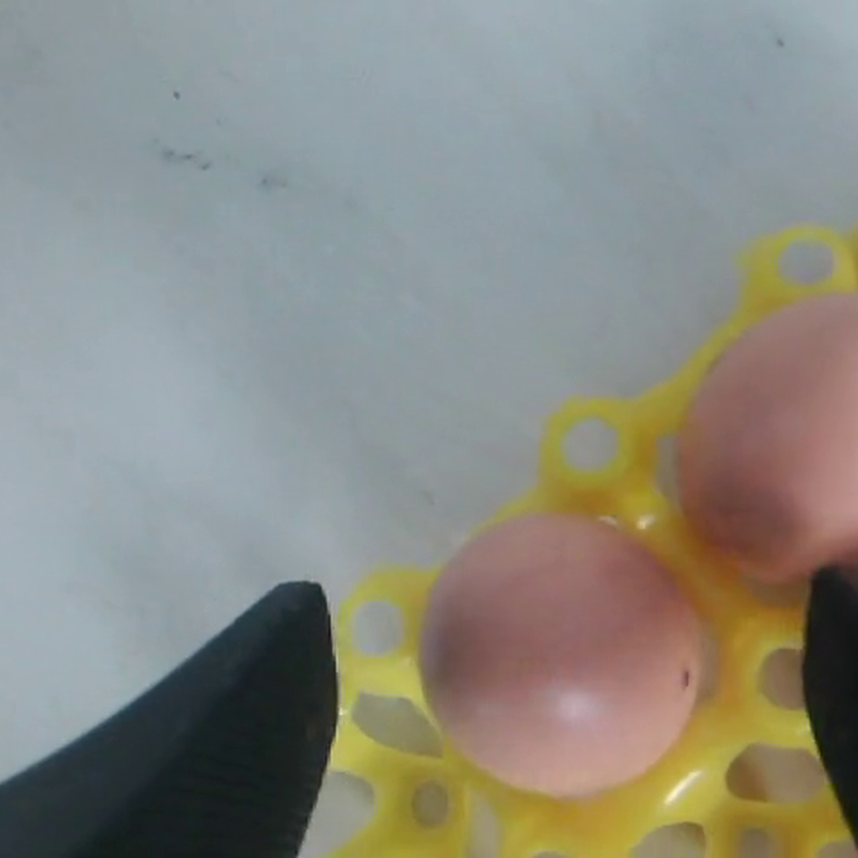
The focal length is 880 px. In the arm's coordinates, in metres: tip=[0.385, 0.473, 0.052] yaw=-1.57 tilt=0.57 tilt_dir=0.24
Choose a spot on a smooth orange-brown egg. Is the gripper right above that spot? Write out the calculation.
Smooth orange-brown egg: pixel (562, 651)
Going straight down, the gripper lands at: (570, 639)
Error right in the picture ≈ -0.001 m
Error up in the picture ≈ -0.002 m
Picture right, in the arm's axes = (cos(yaw), sin(yaw)) = (cos(-1.57), sin(-1.57)) = (0.001, -1.000)
Picture up, in the arm's axes = (-sin(yaw), cos(yaw)) = (1.000, 0.001)
Move = error right · picture right + error up · picture up = -0.001 · (0.001, -1.000) + (-0.002) · (1.000, 0.001) = (-0.002, 0.001) m
New position = tip + move = (0.385, 0.473) + (-0.002, 0.001) = (0.383, 0.474) m
Distance to move = √((-0.002)² + 0.001²) = 0.002 m
Lined up (within 0.02 m)? 0.002 < 0.02, so yes
